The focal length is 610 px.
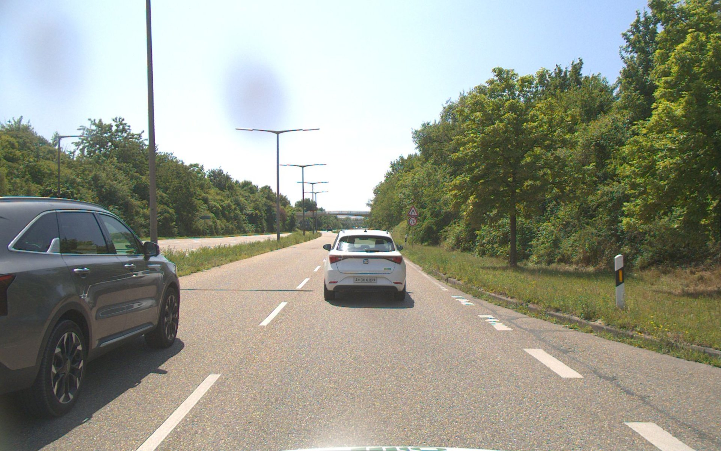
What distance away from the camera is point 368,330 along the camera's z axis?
356 inches

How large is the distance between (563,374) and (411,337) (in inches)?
106

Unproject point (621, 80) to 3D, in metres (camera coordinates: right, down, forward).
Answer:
(11.47, -6.03, 27.25)

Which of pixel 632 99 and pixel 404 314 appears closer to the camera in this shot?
pixel 404 314

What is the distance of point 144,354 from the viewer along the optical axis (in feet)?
22.3

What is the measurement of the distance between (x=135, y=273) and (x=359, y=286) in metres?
5.60

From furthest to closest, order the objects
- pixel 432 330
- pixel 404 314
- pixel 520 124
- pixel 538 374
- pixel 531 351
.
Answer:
1. pixel 520 124
2. pixel 404 314
3. pixel 432 330
4. pixel 531 351
5. pixel 538 374

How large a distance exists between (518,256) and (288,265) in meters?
10.7

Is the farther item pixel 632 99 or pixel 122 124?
pixel 122 124

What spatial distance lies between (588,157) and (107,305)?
23199mm

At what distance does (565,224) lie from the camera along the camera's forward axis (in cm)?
2675

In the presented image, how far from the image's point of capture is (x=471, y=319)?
10.3m

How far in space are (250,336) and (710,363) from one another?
5848 millimetres

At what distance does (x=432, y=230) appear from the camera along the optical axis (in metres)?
49.2

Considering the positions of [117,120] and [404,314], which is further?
[117,120]

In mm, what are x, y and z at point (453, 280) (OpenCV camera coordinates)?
(2422, 1568, 16926)

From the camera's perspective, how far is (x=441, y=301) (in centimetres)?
1272

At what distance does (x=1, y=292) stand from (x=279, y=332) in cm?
510

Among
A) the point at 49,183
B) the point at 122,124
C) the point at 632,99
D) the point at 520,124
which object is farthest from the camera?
the point at 122,124

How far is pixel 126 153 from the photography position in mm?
77392

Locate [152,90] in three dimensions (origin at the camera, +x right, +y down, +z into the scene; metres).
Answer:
(-6.63, -3.89, 18.82)

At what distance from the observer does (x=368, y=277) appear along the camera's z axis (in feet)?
37.7

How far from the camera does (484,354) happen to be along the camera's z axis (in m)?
7.46
